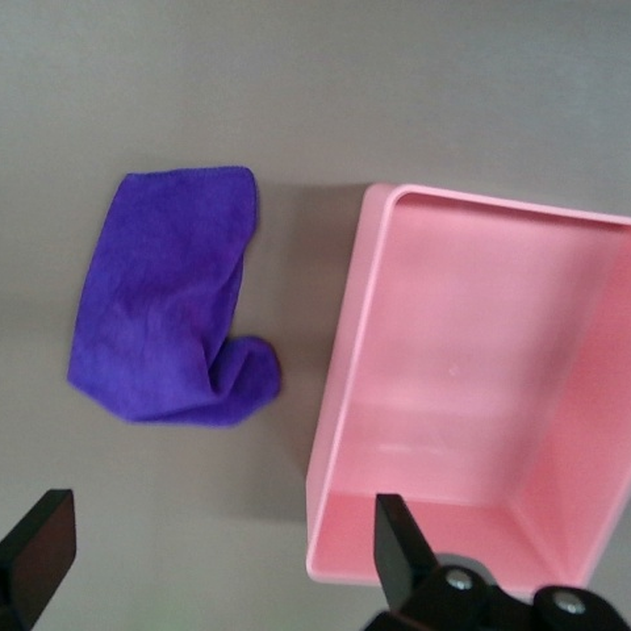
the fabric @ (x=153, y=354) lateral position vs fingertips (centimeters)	left 8
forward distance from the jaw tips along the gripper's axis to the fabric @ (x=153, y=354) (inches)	10
